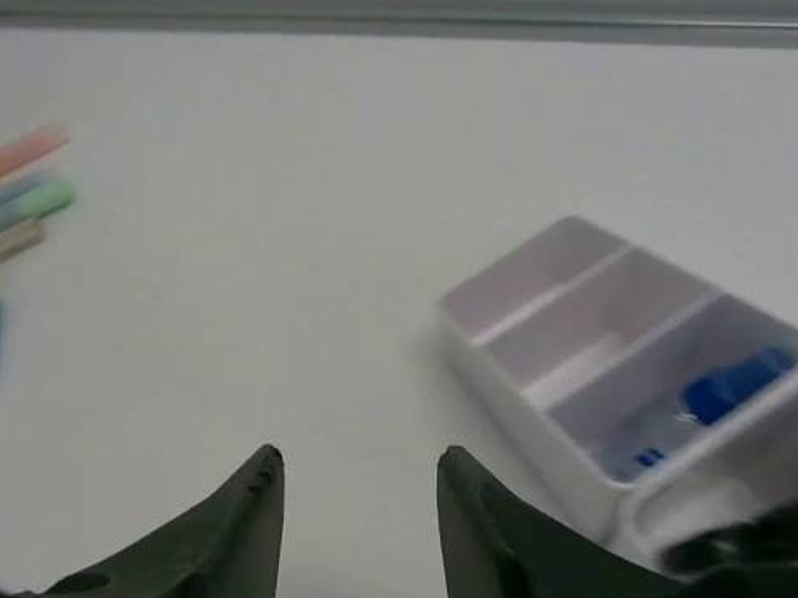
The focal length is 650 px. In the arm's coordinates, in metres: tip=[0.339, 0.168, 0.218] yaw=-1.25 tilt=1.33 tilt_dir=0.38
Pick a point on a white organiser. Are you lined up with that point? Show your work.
White organiser: pixel (579, 330)
Where the gripper would land, going straight down: (468, 593)
Gap right in the image ≈ 0.075 m
Gap up in the image ≈ 0.127 m
Image right, in the arm's axes = (cos(yaw), sin(yaw)) = (cos(-1.25), sin(-1.25)) = (0.315, -0.949)
Image up, in the arm's axes = (-sin(yaw), cos(yaw)) = (0.949, 0.315)
Move = gap right × image right + gap up × image up = 0.075 × (0.315, -0.949) + 0.127 × (0.949, 0.315) = (0.144, -0.031) m
Goal = tip + move = (0.339, 0.168) + (0.144, -0.031) = (0.483, 0.137) m
Distance to move = √(0.144² + (-0.031)²) = 0.147 m
Lined up (within 0.02 m)? 0.147 ≥ 0.02, so no
